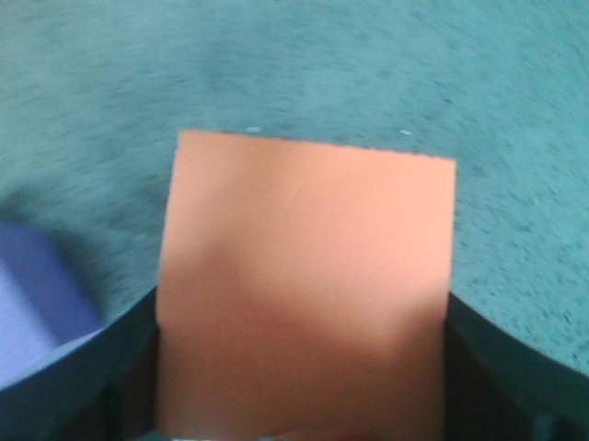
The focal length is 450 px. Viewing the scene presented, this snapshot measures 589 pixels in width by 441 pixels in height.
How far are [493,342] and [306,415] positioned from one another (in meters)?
0.038

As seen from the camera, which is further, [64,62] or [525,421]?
[64,62]

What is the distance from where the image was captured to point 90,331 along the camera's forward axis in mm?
201

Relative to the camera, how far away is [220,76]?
0.245 metres

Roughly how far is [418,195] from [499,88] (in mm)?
198

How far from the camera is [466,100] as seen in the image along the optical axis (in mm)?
256

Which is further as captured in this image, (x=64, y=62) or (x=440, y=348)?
(x=64, y=62)

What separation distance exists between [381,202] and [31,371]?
0.151 metres

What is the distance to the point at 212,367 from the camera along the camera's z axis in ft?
0.291

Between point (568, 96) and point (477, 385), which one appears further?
point (568, 96)

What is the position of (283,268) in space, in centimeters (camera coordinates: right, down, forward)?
(-0.2, 1.4, 9.1)

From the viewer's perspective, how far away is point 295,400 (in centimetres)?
8.8

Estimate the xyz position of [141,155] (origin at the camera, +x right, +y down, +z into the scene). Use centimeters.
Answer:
(-8.0, -2.3, 23.6)

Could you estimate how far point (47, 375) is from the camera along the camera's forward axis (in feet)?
0.235

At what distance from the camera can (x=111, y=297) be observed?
0.741 ft

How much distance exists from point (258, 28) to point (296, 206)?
7.32 inches

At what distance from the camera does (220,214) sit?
92mm

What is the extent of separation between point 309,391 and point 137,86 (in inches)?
7.85

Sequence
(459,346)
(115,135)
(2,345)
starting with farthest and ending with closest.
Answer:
1. (115,135)
2. (2,345)
3. (459,346)

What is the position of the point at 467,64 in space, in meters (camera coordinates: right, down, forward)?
(0.098, -0.077, 0.259)

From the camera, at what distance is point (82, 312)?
0.669 feet

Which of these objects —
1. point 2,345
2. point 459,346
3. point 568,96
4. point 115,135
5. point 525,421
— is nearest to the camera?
point 525,421

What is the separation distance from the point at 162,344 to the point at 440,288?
57 mm
